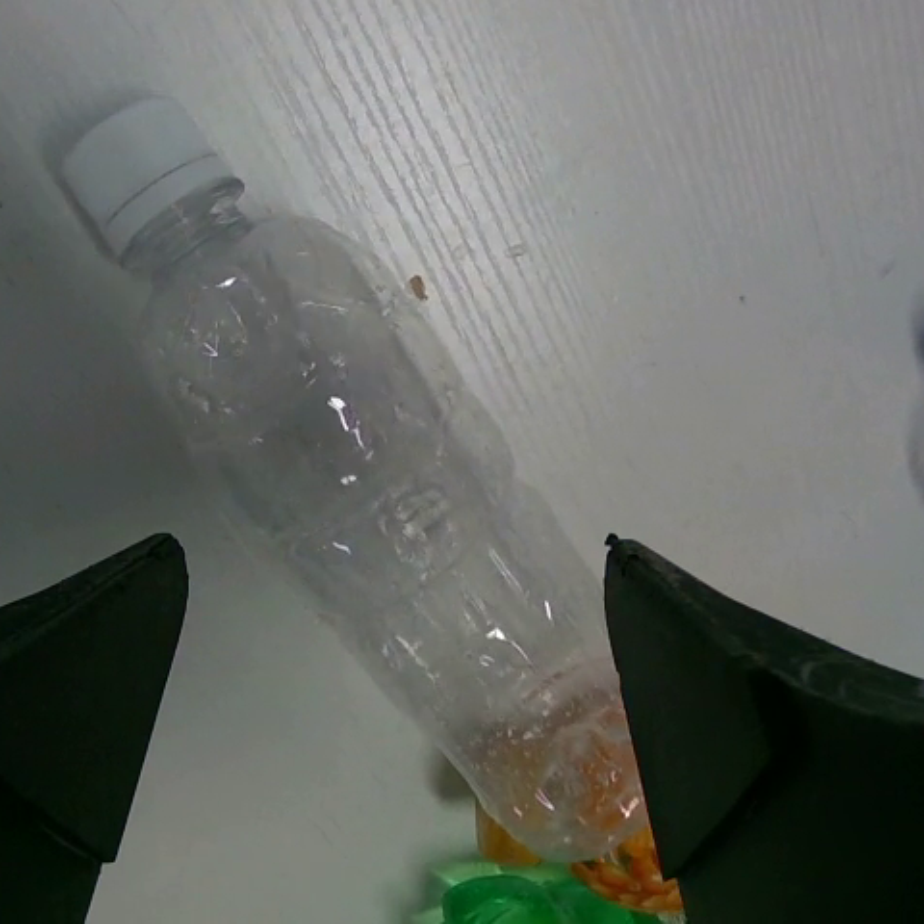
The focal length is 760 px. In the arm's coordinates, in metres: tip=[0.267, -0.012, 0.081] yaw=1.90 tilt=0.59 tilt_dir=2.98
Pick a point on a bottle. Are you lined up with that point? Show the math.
Bottle: pixel (324, 409)
Spot straight below the gripper: (328, 448)
Offset right in the image ≈ -0.001 m
Offset up in the image ≈ 0.011 m
Image right, in the arm's axes = (cos(yaw), sin(yaw)) = (cos(1.90), sin(1.90)) = (-0.323, 0.946)
Image up, in the arm's axes = (-sin(yaw), cos(yaw)) = (-0.946, -0.323)
Move = offset right · image right + offset up · image up = -0.001 · (-0.323, 0.946) + 0.011 · (-0.946, -0.323) = (-0.010, -0.004) m
Goal = tip + move = (0.267, -0.012) + (-0.010, -0.004) = (0.257, -0.016) m
Distance to move = √((-0.010)² + (-0.004)²) = 0.011 m
Lined up (within 0.02 m)? 0.011 < 0.02, so yes
